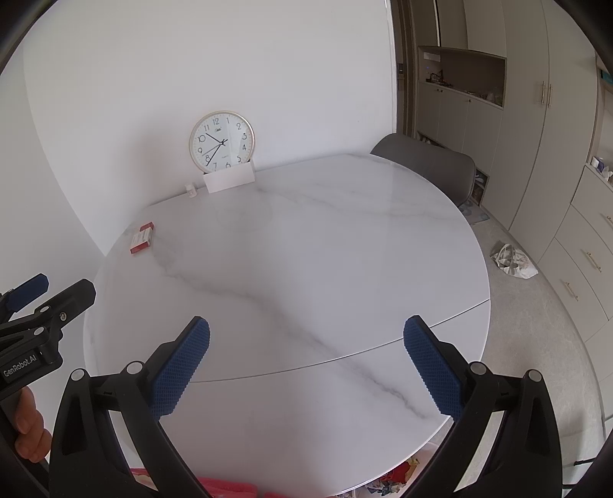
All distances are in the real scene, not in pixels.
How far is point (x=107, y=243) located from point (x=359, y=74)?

1.44 m

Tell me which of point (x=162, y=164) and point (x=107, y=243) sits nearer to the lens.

point (x=162, y=164)

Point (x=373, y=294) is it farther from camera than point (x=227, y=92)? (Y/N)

N

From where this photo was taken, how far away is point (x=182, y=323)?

0.47 m

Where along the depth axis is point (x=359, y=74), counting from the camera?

0.71 m

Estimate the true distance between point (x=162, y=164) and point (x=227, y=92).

0.39 m

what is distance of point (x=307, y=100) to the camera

0.76 m

